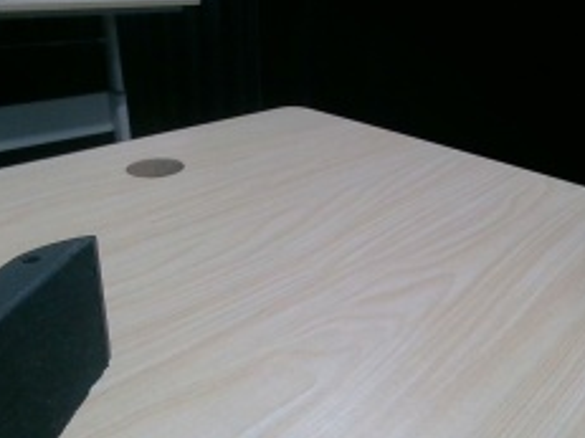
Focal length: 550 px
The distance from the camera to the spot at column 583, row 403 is 23.7 cm.
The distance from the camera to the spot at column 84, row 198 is 42.9 cm.
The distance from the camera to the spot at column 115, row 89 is 205.7 cm.
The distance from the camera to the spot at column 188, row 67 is 255.9 cm.
